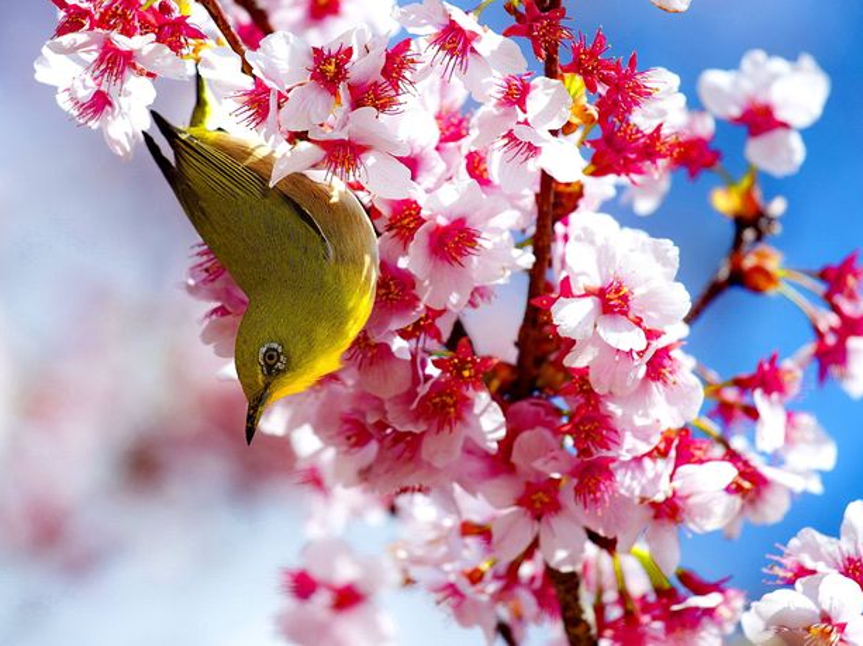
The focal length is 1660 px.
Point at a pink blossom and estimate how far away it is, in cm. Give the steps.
Position in the image: (615, 293)
Edges: (608, 368), (617, 224)
Apparent size = √((617 − 608)² + (368 − 224)²) = 144 px
Actual size ≈ 3.9 cm
Distance = focal length × actual size ÷ apparent size = 1660 × 3.9 ÷ 144 = 45.0 cm
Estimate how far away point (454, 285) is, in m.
0.459
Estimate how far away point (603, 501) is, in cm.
47.6
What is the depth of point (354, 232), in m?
0.451
